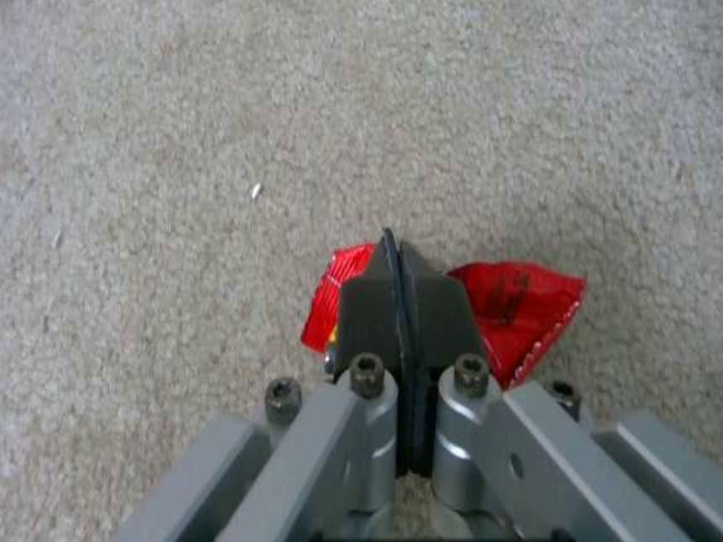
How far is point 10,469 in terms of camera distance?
0.438 ft

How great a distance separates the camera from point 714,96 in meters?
0.141

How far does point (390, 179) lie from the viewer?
0.147m

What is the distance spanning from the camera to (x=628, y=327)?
0.412 feet

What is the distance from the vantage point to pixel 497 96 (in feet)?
0.493

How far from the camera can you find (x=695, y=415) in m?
0.117

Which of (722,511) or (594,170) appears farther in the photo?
(594,170)

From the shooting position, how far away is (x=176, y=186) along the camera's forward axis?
0.508 ft

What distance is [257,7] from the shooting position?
6.75 inches

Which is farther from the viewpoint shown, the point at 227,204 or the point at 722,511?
the point at 227,204

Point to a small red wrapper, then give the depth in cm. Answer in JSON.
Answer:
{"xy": [514, 304], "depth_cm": 11.7}

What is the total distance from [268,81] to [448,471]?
0.127 metres

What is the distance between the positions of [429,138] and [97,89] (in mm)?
138

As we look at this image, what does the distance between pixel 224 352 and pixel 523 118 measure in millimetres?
121

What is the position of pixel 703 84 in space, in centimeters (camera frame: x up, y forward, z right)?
(5.0, 14.3, 12.1)

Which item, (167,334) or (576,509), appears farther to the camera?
(167,334)

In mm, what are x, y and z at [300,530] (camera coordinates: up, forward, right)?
(-30, 62, -9)
